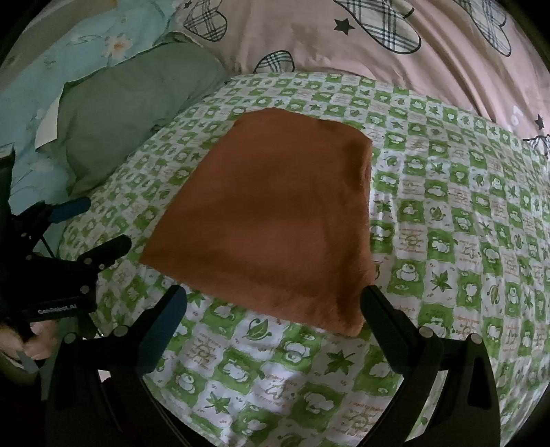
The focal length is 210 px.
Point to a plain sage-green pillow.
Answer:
(131, 103)

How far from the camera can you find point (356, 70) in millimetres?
378

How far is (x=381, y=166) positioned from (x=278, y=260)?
0.738 feet

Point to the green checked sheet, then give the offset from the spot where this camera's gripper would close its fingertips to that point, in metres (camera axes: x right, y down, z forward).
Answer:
[447, 213], offset (0.227, -0.054, 0.077)

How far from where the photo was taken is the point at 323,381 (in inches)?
5.79

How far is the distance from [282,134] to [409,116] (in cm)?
27.4

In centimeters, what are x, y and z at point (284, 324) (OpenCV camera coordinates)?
(1.1, 9.4, 18.8)

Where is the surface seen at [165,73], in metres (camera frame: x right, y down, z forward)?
(-0.294, -0.420, 0.413)

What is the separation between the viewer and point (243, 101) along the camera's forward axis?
16.91 inches

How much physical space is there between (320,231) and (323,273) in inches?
1.61

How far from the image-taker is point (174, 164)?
14.33 inches

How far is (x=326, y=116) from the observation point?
0.35 metres

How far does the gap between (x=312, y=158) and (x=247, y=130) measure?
0.12 metres

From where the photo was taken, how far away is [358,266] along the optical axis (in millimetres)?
170

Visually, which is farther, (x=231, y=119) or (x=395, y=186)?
(x=231, y=119)

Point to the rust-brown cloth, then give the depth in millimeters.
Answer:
[275, 213], 213 millimeters

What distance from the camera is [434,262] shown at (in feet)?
0.58

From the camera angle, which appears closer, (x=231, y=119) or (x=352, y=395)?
(x=352, y=395)

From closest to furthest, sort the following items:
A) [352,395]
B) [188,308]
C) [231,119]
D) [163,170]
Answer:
[352,395]
[188,308]
[163,170]
[231,119]

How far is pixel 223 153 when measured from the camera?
11.03 inches
